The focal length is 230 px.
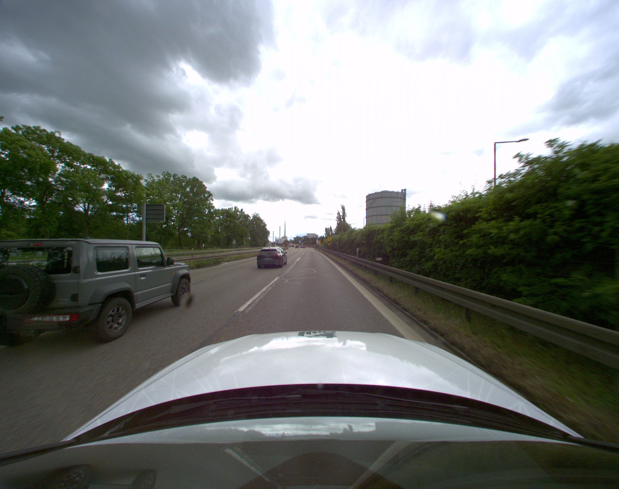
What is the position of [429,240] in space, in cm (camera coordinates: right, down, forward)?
(310, -6, 618)

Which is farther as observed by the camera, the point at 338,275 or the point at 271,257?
the point at 271,257

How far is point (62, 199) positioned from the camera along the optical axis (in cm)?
2877

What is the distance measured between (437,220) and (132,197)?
47.0m

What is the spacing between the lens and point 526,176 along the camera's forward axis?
11.1 ft

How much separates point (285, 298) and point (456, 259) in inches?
173

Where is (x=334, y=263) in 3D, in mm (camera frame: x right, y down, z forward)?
(1706, 1681, 18927)

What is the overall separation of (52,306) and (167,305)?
2.48 metres

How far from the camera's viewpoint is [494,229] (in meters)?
3.53

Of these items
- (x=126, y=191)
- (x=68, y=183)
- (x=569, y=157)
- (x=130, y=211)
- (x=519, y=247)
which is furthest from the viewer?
(x=130, y=211)

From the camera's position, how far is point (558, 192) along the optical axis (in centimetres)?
299

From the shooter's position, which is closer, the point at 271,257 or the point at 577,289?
the point at 577,289

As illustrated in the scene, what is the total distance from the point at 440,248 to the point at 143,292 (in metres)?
6.76

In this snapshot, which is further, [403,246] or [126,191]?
[126,191]

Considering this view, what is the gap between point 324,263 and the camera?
19.3 metres

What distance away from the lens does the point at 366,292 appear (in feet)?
24.4

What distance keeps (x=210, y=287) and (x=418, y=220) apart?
7705 mm

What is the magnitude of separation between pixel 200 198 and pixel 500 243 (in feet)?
195

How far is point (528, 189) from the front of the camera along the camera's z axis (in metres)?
3.40

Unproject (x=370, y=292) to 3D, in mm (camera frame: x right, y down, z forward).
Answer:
(1820, 1537, 7367)

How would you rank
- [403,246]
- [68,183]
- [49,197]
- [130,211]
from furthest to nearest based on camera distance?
[130,211]
[49,197]
[68,183]
[403,246]

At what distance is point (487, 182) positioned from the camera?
426 cm

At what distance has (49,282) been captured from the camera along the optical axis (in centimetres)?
298
